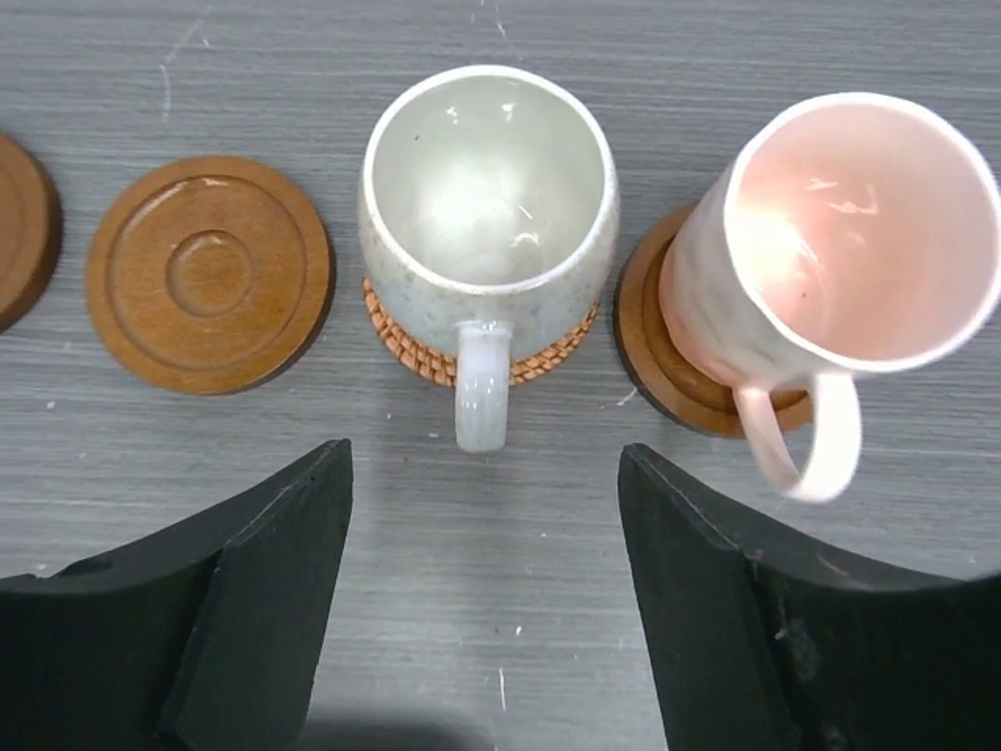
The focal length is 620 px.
**Can the hand, opened 200 millimetres, get around the wooden coaster at pixel (210, 265)? Return a boolean.**
True

**Work out how far the white cup at pixel (488, 191) is from the camera's viewpoint. No need to be exact. Write numbers in words.**
Two hundred thirty-three millimetres

**Find the distance between the wooden coaster at pixel (210, 265) and the white cup at pixel (488, 191). No need to be exact. Write numbers in words.**
One hundred thirty-five millimetres

**Give the depth of the wooden coaster at pixel (210, 265) relative to the camera. No need to be exact. Write numbers in words.**
Two hundred seventy-seven millimetres

